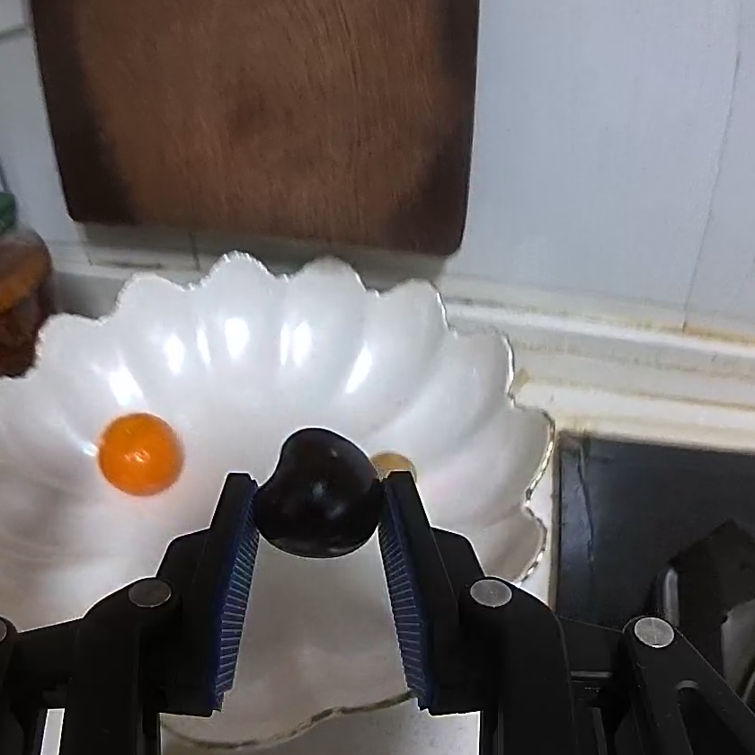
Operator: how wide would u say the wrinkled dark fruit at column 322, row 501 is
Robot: about 2.5 cm
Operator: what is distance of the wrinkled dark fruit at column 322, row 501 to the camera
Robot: about 11.1 cm
